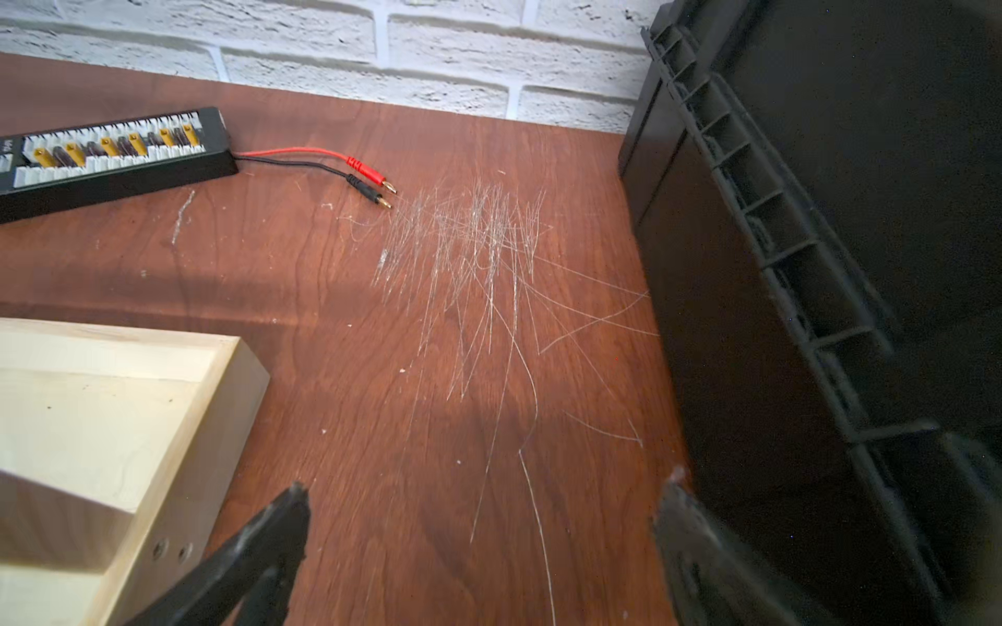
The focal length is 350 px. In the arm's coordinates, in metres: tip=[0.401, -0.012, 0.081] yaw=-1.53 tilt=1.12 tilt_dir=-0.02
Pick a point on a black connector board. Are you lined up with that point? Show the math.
Black connector board: pixel (102, 172)
Where the gripper would land if it went straight down: (464, 542)
Gap right in the image ~ -0.250 m
Gap up in the image ~ 0.188 m
Image right, in the arm's axes = (cos(yaw), sin(yaw)) = (cos(-1.53), sin(-1.53)) = (0.041, -0.999)
Image up, in the arm's axes = (-sin(yaw), cos(yaw)) = (0.999, 0.041)
Move = gap right * image right + gap up * image up = -0.250 * (0.041, -0.999) + 0.188 * (0.999, 0.041) = (0.178, 0.257) m
New position = tip + move = (0.401, -0.012) + (0.178, 0.257) = (0.579, 0.245) m
Distance to move = sqrt(0.178**2 + 0.257**2) = 0.313 m
Lined up (within 0.02 m)? 0.313 >= 0.02, so no
